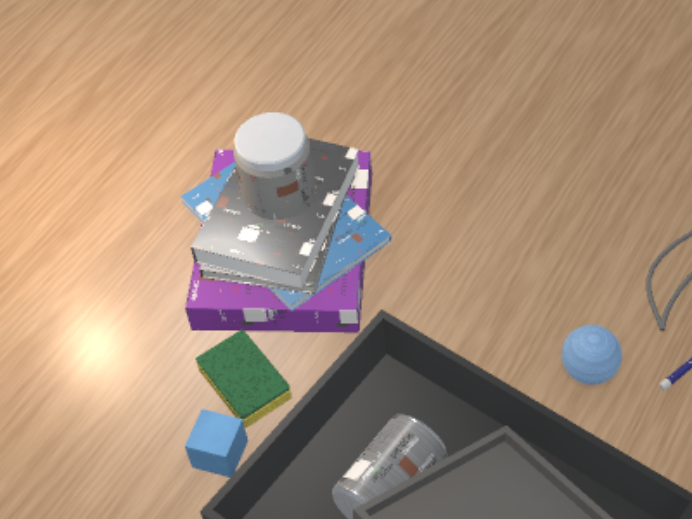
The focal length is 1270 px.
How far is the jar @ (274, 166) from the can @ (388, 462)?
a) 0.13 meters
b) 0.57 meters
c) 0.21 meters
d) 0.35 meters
d
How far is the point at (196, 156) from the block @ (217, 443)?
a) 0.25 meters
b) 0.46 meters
b
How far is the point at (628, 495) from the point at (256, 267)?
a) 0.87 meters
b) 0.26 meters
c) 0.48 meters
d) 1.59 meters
c
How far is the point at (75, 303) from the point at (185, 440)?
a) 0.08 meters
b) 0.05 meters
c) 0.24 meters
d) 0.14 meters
c
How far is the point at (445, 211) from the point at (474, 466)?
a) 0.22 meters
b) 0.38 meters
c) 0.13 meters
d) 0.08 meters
b
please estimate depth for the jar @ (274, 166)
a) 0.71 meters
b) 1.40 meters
b
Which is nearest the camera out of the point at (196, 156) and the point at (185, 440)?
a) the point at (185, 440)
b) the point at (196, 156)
a
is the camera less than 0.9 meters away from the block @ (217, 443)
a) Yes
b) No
b
